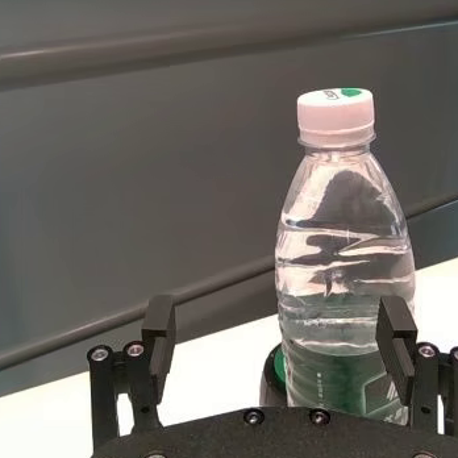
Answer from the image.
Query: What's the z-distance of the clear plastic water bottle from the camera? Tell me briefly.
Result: Estimated at 21.4 centimetres.
